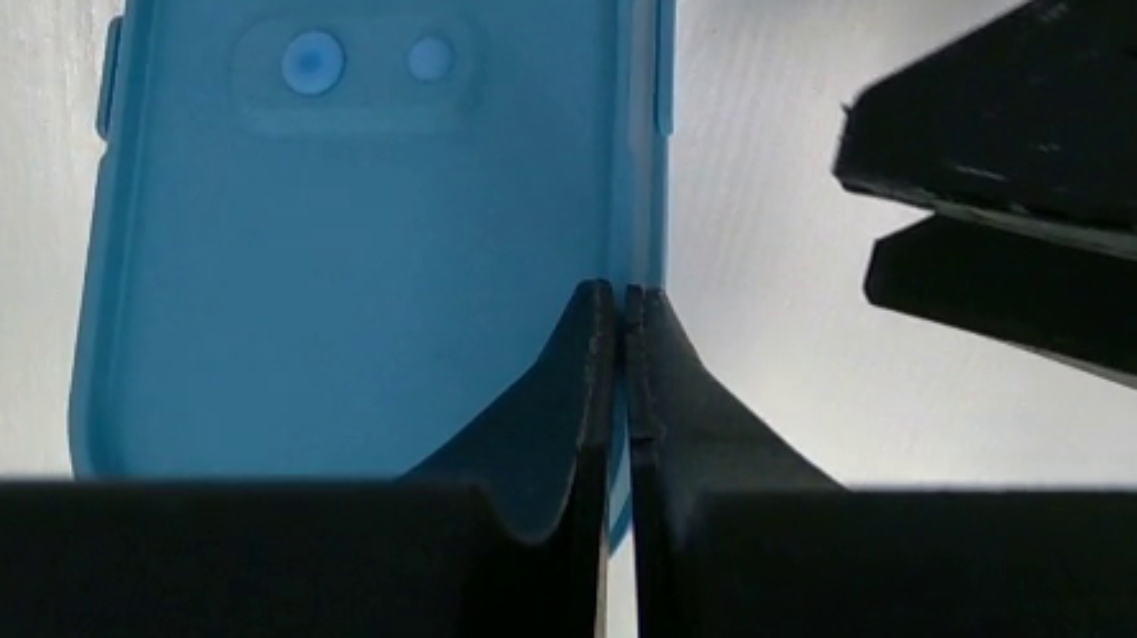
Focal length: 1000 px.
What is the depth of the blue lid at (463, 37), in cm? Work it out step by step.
True size ≈ 10.0 cm
Opposite edges: (120, 23), (670, 47)
Size in the image = √((670 - 120)² + (47 - 23)²) = 551 px
Distance = focal length · true size / size in the image = 1000 · 10.0 / 551 = 18.1 cm
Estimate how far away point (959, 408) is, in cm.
34.5
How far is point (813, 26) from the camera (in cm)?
26.3
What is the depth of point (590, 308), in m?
0.13
